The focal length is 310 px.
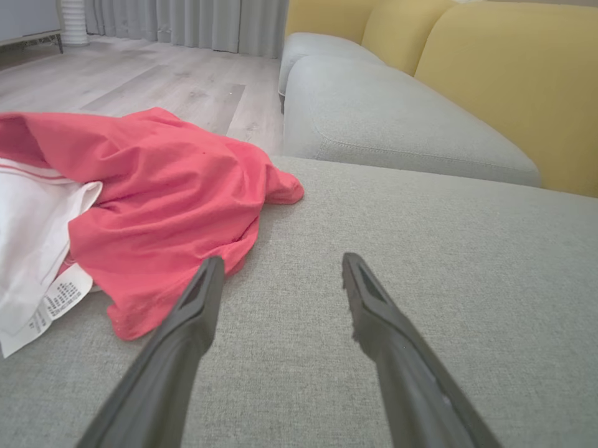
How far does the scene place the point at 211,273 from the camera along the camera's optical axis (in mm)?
91

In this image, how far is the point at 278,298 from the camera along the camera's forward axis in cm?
22.0

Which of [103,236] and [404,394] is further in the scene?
[103,236]

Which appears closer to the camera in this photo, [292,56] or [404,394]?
[404,394]

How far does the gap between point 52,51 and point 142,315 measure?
10.355 ft

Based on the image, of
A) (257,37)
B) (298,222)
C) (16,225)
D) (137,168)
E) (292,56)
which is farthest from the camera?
(257,37)

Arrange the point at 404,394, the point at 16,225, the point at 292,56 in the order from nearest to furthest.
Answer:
the point at 404,394
the point at 16,225
the point at 292,56

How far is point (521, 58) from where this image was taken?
2.950 feet

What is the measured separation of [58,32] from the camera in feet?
7.372

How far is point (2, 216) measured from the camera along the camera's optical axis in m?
0.166

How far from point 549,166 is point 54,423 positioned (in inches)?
38.72

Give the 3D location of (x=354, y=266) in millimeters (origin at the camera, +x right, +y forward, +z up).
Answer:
(17, 97, -13)

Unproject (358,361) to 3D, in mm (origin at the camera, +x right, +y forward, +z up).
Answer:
(38, 193, -88)

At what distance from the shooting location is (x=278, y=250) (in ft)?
0.853

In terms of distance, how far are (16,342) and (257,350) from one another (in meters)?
0.146

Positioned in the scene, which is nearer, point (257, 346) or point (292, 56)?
point (257, 346)

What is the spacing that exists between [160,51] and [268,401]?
3438 millimetres

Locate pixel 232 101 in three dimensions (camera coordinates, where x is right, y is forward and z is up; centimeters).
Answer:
(-41.3, 190.2, 76.4)

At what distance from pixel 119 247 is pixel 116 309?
47 mm

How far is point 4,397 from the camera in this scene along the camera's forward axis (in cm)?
14.4

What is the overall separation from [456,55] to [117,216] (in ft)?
4.661

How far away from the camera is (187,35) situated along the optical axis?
3245 mm

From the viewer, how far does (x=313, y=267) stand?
0.250 m
